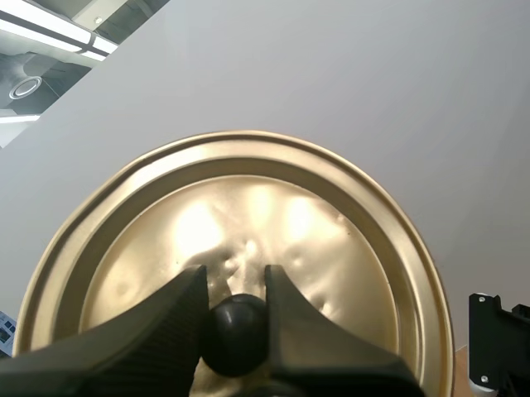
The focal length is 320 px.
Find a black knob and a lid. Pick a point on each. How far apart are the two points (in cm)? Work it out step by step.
Black knob: pixel (237, 335), depth ≈ 11.1 cm
Lid: pixel (330, 273), depth ≈ 14.4 cm
Difference across the image ≈ 4.1 cm
Depth difference = 14.4 - 11.1 = 3.3 cm
Distance = √(difference across the image² + depth difference²) = √(4.1² + 3.3²) = 5.3 cm
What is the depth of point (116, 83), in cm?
43.3
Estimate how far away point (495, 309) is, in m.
0.399
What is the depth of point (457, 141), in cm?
50.0
